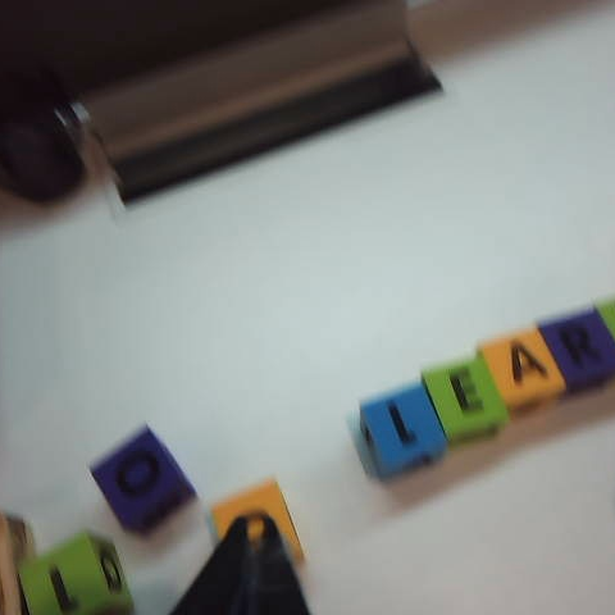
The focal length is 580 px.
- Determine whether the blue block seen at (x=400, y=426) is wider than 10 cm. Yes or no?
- No
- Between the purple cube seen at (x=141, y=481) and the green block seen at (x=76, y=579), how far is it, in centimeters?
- Roughly 7.4 cm in a straight line.
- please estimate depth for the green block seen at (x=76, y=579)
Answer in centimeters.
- 39.4 cm from the camera.
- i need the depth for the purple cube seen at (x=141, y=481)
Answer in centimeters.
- 42.3 cm or so.
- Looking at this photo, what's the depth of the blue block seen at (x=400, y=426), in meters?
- 0.430 m or so.
